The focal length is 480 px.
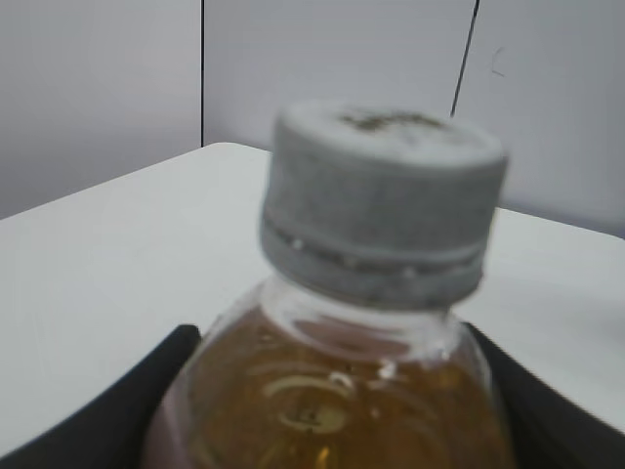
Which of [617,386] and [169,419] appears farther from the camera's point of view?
[617,386]

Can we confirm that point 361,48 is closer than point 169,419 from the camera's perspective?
No

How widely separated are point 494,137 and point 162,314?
0.442 m

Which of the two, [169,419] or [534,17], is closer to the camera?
[169,419]

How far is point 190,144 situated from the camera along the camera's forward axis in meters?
0.761

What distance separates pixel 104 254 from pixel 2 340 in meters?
0.115

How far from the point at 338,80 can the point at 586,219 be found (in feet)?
1.153

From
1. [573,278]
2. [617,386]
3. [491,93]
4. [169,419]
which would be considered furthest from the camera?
[491,93]

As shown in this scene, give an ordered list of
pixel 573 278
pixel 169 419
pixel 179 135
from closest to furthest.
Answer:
pixel 169 419 < pixel 573 278 < pixel 179 135

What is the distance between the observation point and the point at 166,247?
41.6cm

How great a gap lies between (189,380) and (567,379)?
0.293m

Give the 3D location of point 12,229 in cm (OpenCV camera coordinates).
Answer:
(-25.3, 0.9, 40.8)

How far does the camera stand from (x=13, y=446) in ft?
0.752

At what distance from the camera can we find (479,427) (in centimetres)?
9.6

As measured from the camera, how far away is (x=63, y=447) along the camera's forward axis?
0.236ft

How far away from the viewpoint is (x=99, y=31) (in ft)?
1.880

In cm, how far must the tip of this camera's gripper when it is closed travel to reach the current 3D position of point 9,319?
26.9

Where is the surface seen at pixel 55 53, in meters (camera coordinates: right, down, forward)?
(-0.286, -0.184, 0.539)

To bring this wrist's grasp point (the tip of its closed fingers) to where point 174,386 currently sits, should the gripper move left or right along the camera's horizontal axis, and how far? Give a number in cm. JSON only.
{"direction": "left", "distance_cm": 3.1}

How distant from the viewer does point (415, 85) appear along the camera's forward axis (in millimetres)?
602

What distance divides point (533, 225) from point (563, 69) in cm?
17.2

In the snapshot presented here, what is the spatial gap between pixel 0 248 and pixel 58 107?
24.4 centimetres

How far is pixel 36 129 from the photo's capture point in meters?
0.550

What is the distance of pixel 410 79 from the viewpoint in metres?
0.602

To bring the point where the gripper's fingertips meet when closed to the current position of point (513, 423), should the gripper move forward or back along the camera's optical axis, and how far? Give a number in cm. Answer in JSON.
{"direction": "back", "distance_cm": 4.0}

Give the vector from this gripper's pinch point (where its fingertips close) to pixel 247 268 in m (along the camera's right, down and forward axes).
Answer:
(-0.057, 0.006, 0.283)

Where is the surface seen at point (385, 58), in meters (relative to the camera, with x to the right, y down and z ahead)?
(0.091, -0.201, 0.606)
